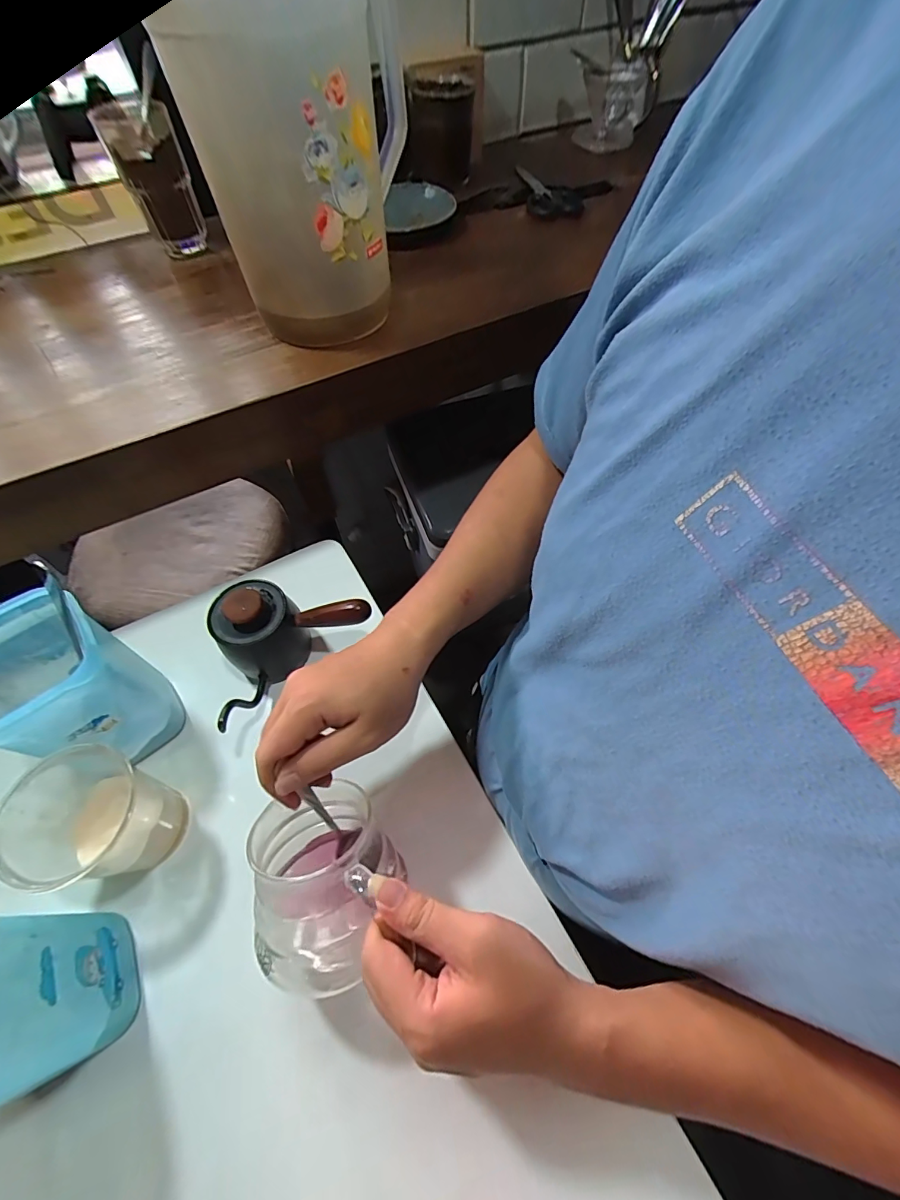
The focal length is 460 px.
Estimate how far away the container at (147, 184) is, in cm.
53.8
